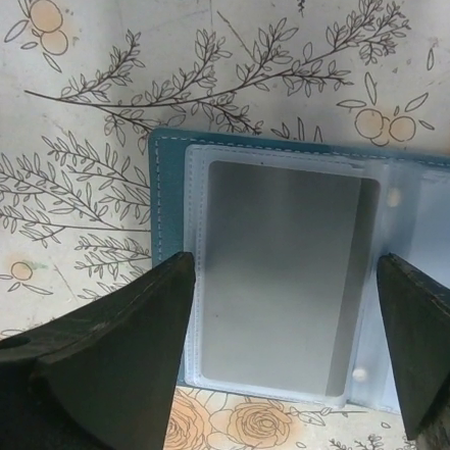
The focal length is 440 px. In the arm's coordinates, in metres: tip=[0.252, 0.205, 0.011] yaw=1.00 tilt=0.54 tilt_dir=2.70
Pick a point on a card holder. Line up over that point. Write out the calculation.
Card holder: pixel (297, 215)
Where the gripper would land: (286, 261)
Error right in the image ≈ 0.004 m
Error up in the image ≈ 0.017 m
Image right, in the arm's axes = (cos(yaw), sin(yaw)) = (cos(1.00), sin(1.00)) = (0.540, 0.841)
Image up, in the arm's axes = (-sin(yaw), cos(yaw)) = (-0.841, 0.540)
Move = error right × image right + error up × image up = 0.004 × (0.540, 0.841) + 0.017 × (-0.841, 0.540) = (-0.012, 0.013) m
Goal = tip + move = (0.252, 0.205) + (-0.012, 0.013) = (0.240, 0.218) m
Distance to move = √((-0.012)² + 0.013²) = 0.018 m
Lined up already (within 0.02 m)? 0.018 < 0.02, so yes
